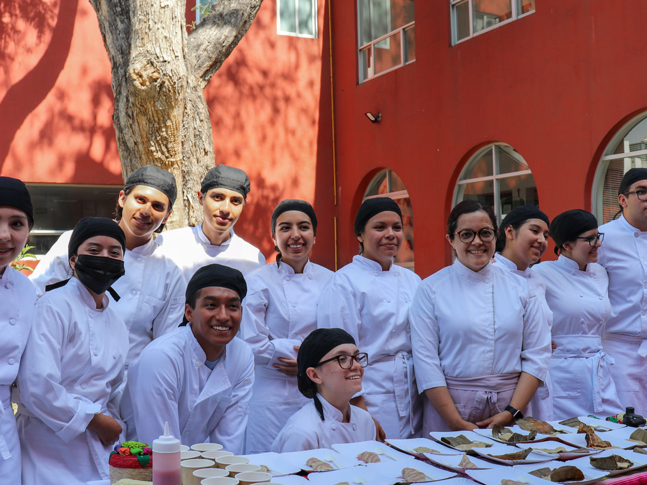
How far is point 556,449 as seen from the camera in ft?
7.82

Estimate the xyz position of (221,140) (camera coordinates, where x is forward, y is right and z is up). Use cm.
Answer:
(1070, -161, 159)

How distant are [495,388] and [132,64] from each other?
12.9ft

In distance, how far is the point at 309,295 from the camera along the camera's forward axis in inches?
137

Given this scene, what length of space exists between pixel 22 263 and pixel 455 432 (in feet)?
20.1

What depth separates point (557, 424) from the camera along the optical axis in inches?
109

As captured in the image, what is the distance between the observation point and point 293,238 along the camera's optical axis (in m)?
3.40

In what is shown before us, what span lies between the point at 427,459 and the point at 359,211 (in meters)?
1.36

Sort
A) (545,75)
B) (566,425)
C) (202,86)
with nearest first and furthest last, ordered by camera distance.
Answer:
(566,425) → (202,86) → (545,75)

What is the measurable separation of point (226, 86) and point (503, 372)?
8604 millimetres

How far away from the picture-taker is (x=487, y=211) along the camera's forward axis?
3.03 m

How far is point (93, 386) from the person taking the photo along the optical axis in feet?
8.20

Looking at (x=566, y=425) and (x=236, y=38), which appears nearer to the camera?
(x=566, y=425)

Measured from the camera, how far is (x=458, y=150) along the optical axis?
941cm

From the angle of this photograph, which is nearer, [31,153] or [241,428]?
[241,428]

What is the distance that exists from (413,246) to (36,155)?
18.4 feet

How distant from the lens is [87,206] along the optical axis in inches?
397

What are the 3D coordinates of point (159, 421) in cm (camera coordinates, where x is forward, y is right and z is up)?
(250, -61, -66)

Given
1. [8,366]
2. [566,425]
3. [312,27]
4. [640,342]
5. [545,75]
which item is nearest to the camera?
[8,366]

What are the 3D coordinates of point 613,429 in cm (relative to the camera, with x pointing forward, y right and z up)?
(270, 115, -75)

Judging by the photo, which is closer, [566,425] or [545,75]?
[566,425]

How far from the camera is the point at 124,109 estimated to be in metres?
5.63

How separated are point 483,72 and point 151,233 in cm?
677
